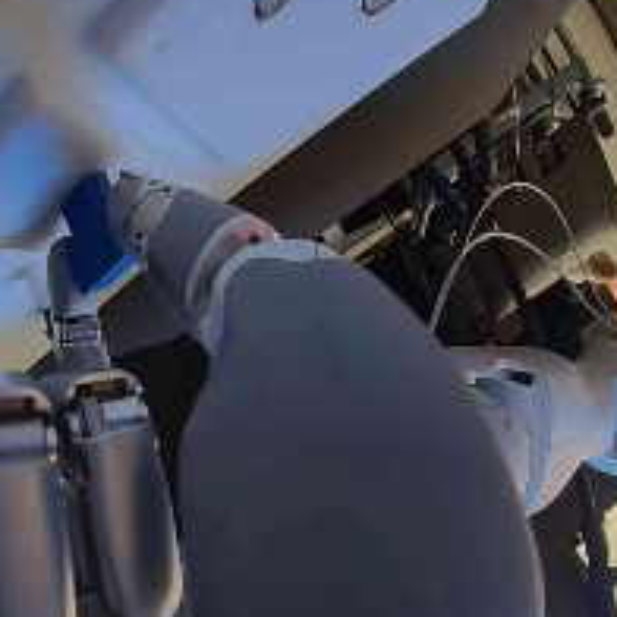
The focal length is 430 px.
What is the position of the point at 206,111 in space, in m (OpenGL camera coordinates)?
(-0.032, 0.053, -0.133)

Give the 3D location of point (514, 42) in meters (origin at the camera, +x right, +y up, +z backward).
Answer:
(0.199, 0.191, -0.353)

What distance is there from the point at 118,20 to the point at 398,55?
0.149 meters

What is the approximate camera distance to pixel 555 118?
1.267m

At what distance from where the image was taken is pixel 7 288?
15.4 centimetres

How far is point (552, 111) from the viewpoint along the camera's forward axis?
4.074 ft

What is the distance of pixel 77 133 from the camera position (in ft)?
0.327

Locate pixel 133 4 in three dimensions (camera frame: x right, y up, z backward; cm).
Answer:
(-3.6, 5.6, -8.2)

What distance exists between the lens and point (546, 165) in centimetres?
131.6

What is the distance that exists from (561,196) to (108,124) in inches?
58.65

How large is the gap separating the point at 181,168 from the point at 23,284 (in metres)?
0.087

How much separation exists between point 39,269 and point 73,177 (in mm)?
58

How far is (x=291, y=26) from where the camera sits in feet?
0.395

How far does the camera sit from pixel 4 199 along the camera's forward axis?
0.319ft

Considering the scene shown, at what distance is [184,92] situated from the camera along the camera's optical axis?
0.378 ft

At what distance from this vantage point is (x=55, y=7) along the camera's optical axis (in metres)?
0.070
